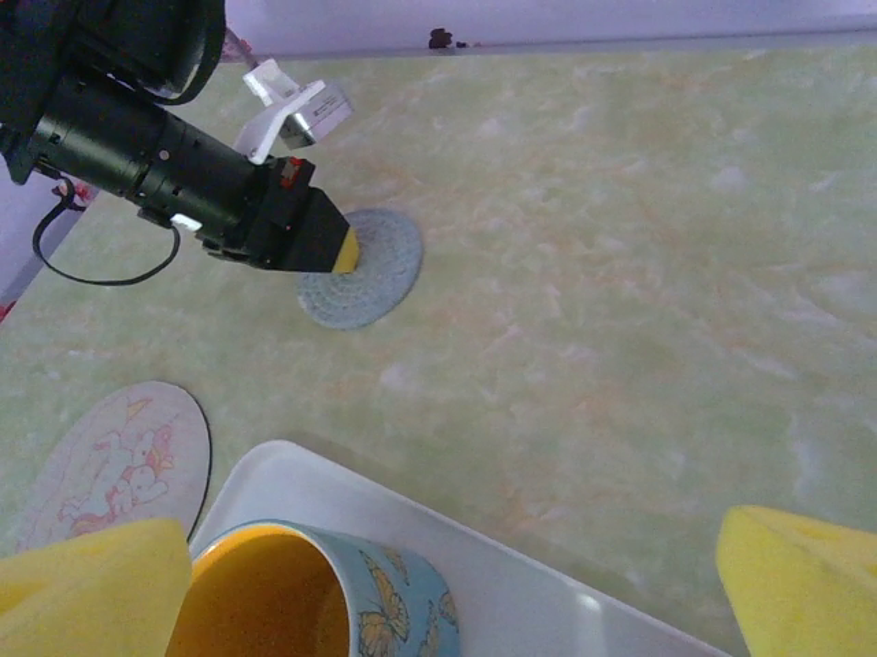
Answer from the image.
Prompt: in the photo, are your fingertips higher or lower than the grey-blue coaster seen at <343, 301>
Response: lower

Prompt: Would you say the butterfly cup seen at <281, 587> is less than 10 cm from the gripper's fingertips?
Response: nope

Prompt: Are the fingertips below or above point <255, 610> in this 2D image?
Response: above

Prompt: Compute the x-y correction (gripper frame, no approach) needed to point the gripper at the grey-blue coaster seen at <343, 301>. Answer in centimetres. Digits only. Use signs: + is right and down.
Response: [-8, 7]

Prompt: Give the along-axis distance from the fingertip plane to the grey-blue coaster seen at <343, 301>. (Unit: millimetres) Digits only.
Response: 297

